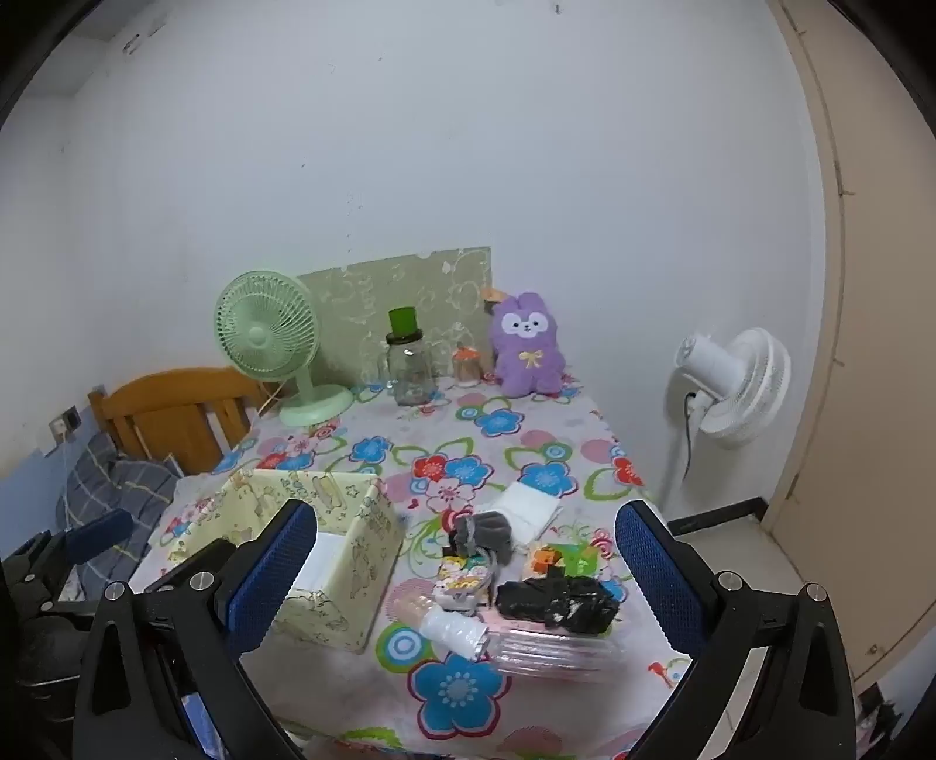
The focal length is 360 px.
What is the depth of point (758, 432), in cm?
55.0
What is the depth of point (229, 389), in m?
0.810
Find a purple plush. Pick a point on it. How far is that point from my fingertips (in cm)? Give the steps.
Where the fingertips would meet: at (467, 500), depth ≈ 12.9 cm
Purple plush: at (527, 365), depth ≈ 66.9 cm
Forward = object depth − fingertip depth = 66.9 − 12.9 = 54.0 cm
Right of the fingertips ≈ 11.7 cm
Down from the fingertips ≈ -10.2 cm
Total distance = √(forward² + right² + down²) = √(54.0² + 11.7² + (-10.2)²) = 56.2 cm
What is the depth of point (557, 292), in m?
0.752
